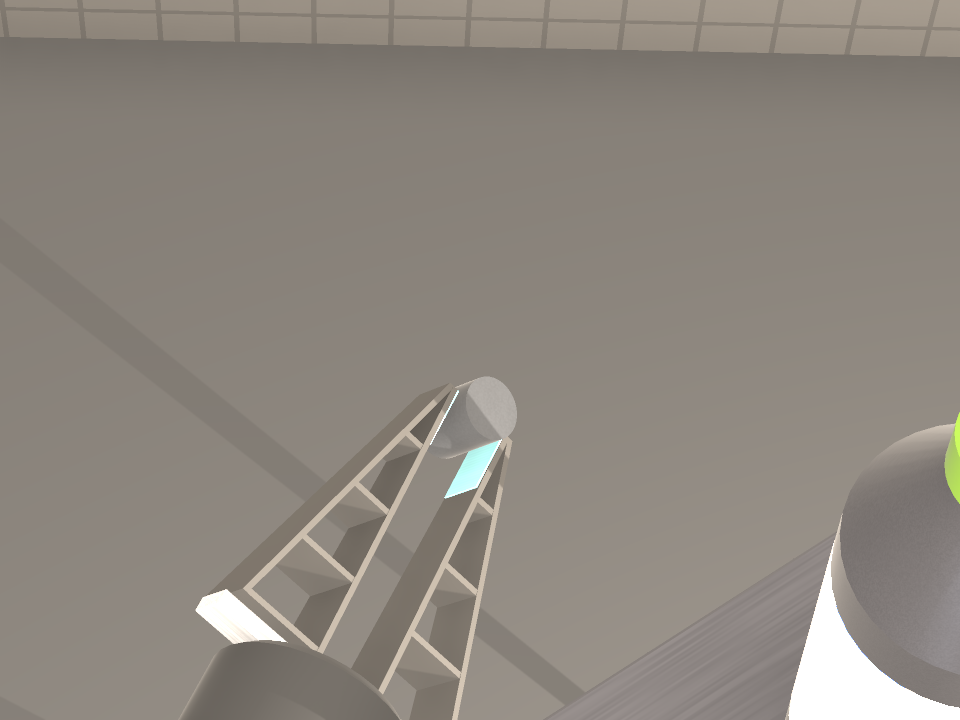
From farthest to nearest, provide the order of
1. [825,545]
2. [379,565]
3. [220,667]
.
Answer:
[379,565], [220,667], [825,545]

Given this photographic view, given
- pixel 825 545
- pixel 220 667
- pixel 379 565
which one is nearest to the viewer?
pixel 825 545

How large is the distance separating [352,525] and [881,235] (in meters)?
0.304

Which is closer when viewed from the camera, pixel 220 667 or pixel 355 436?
pixel 220 667

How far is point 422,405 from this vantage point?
999mm

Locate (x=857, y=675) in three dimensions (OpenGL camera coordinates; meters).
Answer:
(0.086, -0.072, -0.719)

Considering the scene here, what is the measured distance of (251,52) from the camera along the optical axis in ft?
4.046

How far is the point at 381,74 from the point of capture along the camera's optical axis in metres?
1.230

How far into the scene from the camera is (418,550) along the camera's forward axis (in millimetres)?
1000

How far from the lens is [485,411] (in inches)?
39.51

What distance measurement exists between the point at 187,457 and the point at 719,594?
197 millimetres

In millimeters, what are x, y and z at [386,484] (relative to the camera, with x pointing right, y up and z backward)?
(-29, -39, -989)

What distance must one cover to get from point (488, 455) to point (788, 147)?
0.869 ft

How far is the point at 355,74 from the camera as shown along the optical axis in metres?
1.229

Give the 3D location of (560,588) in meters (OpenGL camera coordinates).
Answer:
(0.028, -0.081, -1.112)

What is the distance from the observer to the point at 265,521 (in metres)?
1.121

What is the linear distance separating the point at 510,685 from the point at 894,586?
1.347ft

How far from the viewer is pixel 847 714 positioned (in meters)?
0.735

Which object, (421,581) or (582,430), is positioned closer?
(421,581)

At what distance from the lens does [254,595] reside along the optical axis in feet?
3.052

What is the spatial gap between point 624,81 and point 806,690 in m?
0.510

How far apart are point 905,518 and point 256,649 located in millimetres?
287
